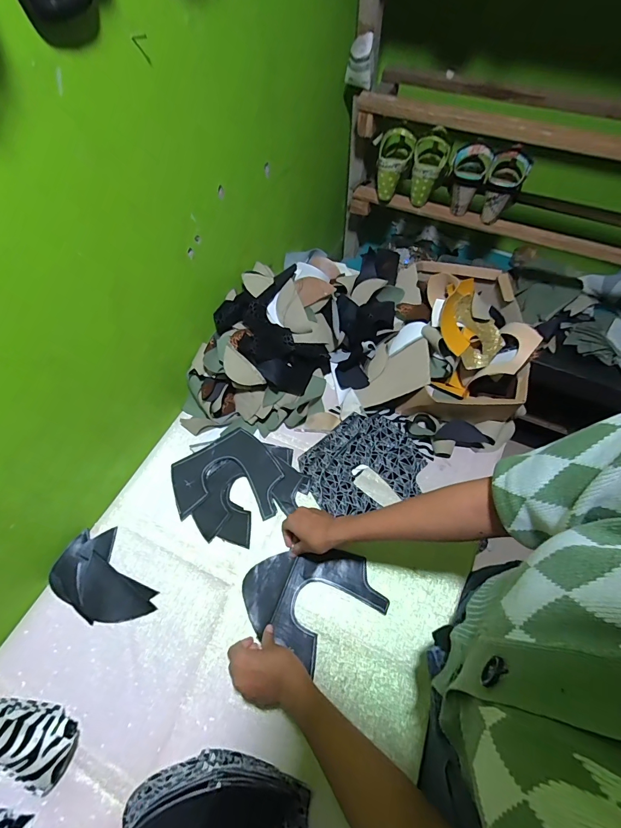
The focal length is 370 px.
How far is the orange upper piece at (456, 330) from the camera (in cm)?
68.0
